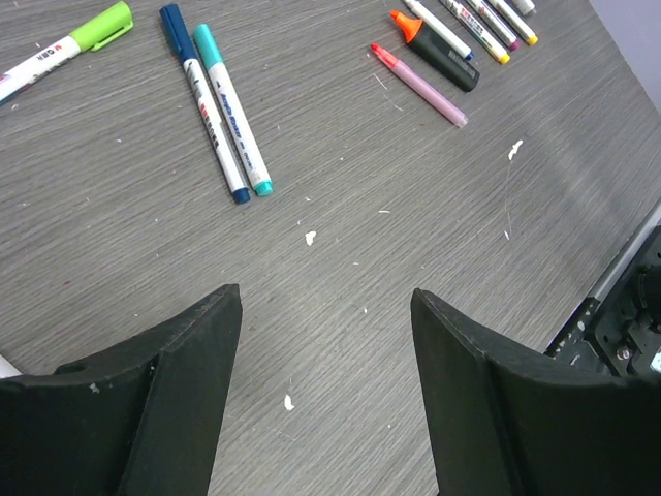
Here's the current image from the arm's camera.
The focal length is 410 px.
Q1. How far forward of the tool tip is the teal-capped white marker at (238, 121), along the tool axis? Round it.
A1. Around 0.15 metres forward.

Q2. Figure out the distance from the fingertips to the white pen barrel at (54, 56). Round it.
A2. roughly 0.21 metres

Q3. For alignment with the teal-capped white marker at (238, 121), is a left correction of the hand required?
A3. Yes.

